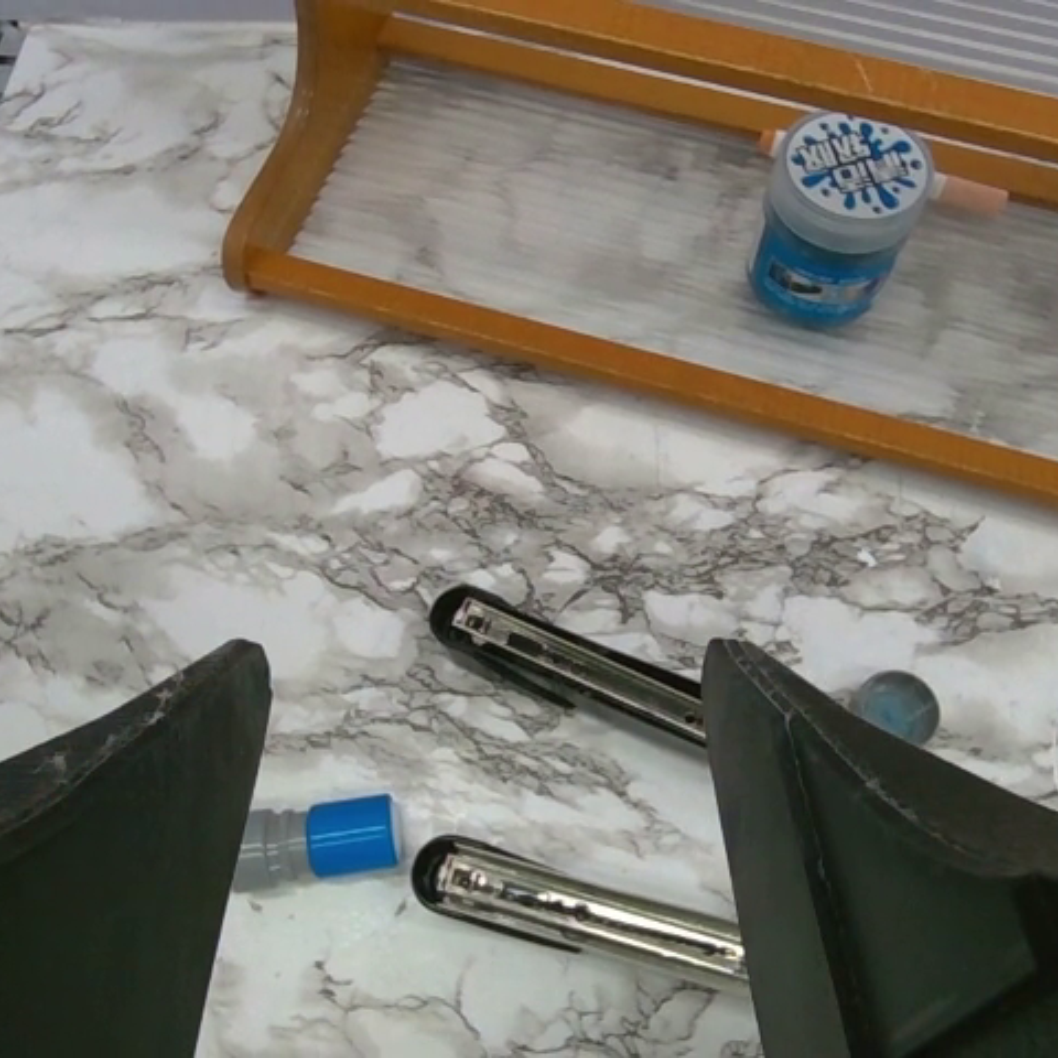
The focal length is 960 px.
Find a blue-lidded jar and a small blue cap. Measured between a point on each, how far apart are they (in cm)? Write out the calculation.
Blue-lidded jar: at (854, 170), depth ≈ 39.5 cm
Small blue cap: at (349, 825), depth ≈ 34.8 cm
Offset in the image plane ≈ 32.6 cm
Depth offset = 39.5 - 34.8 = 4.7 cm
Straight-line distance = sqrt(offset in the image plane^2 + depth offset^2) = sqrt(32.6^2 + 4.7^2) = 32.9 cm
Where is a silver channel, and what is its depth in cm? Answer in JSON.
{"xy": [503, 633], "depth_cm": 37.3}
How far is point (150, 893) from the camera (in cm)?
9.9
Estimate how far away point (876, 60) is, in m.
0.316
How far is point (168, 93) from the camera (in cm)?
52.5
